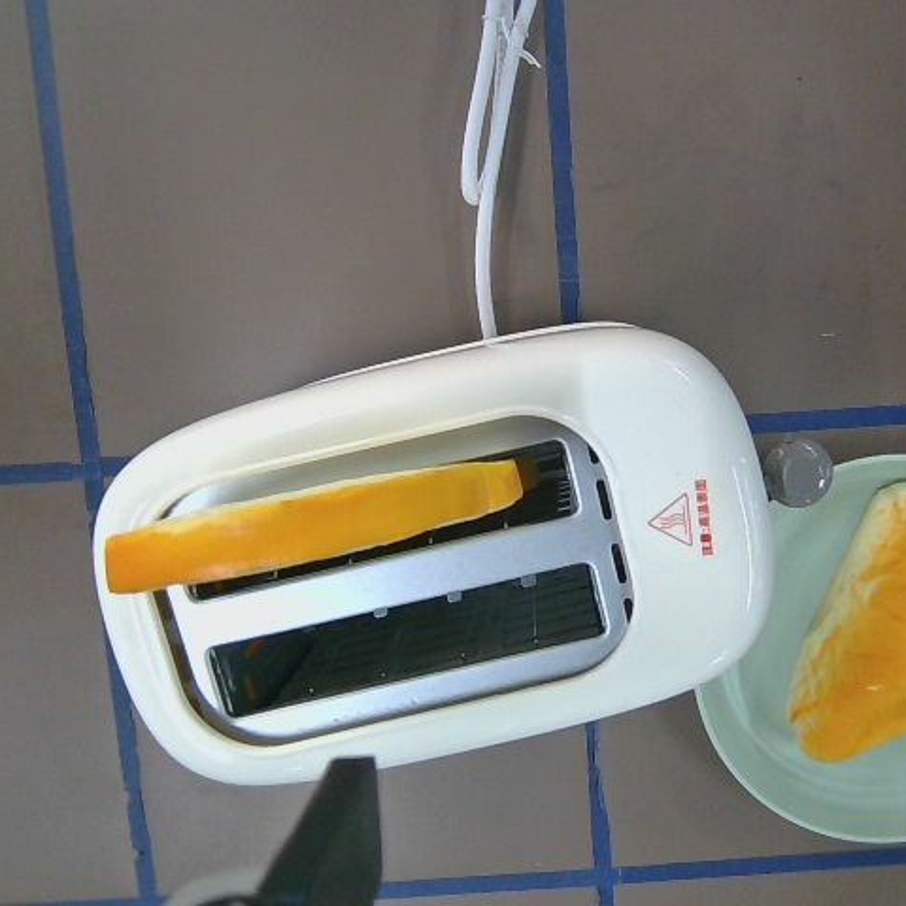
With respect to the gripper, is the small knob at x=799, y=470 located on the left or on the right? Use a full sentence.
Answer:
For alignment with the small knob at x=799, y=470, the direction of travel is right.
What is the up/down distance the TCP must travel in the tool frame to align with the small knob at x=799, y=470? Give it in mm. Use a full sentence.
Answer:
The gripper-frame vertical offset from the gripper line to the small knob at x=799, y=470 comes out to 35 millimetres up.
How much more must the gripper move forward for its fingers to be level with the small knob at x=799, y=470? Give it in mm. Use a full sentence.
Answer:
The along-axis distance from the fingertips to the small knob at x=799, y=470 works out to 148 millimetres.
